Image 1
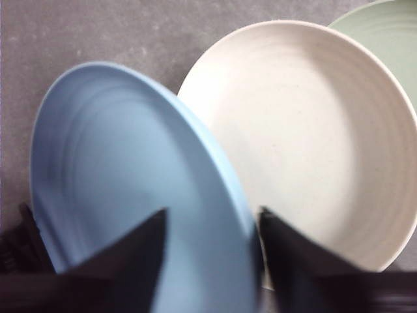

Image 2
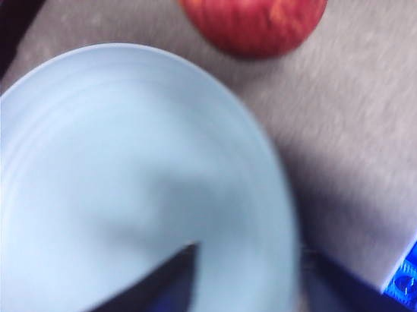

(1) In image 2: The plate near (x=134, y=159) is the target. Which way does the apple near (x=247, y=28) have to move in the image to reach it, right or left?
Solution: left
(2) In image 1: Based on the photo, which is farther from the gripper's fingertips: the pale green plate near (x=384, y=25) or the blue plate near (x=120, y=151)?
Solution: the pale green plate
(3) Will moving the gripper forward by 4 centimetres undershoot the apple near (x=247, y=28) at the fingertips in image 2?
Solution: yes
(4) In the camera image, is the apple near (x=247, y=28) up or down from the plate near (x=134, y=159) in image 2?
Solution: up
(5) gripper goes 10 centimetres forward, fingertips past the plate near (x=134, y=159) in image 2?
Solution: yes
